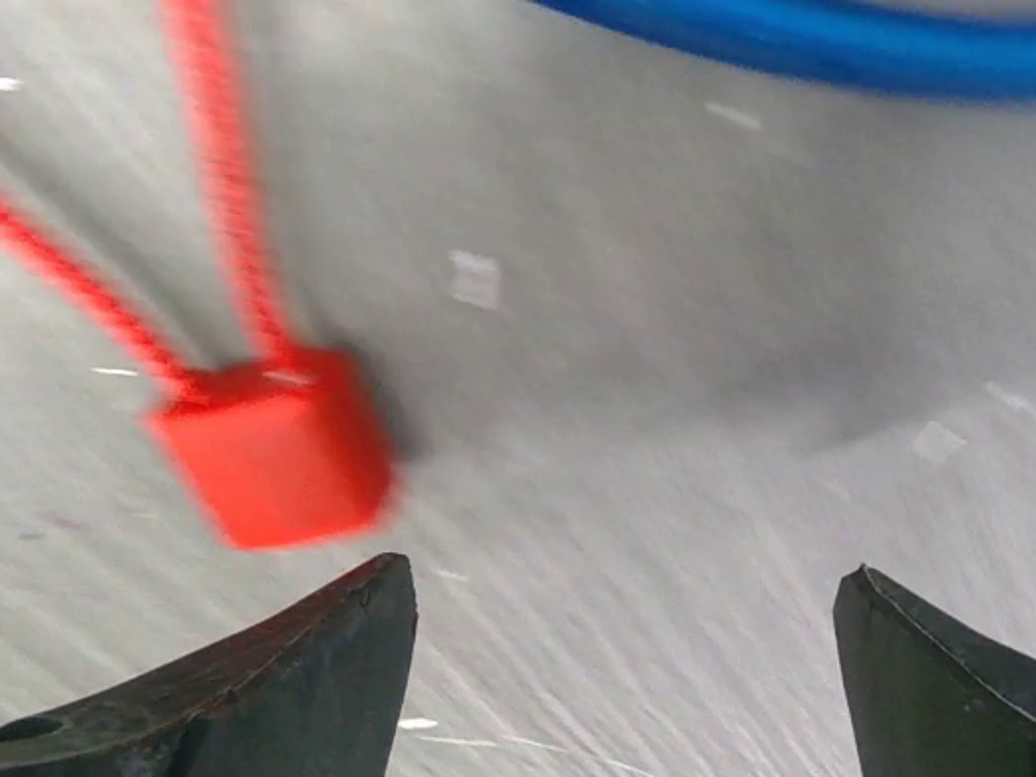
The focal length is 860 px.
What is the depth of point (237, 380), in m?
0.151
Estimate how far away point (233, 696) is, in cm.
8.5
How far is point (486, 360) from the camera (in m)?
0.159
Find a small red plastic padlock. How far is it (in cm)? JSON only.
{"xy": [275, 446], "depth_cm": 14.7}
